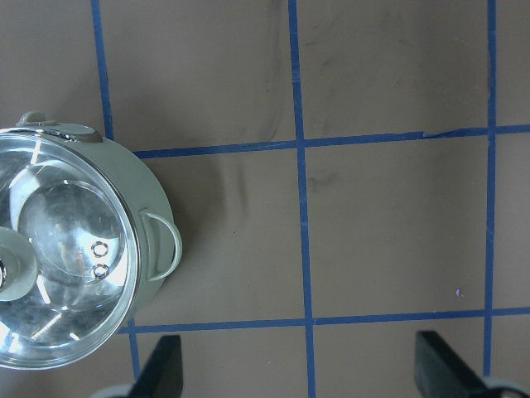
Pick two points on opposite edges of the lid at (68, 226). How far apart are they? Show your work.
Actual span ≈ 22.1 cm
Endpoints: (68, 148), (68, 362)
Span in pixels = 362 − 148 = 214 px
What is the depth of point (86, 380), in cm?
54.2
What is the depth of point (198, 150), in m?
0.491
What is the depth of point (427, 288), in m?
0.504
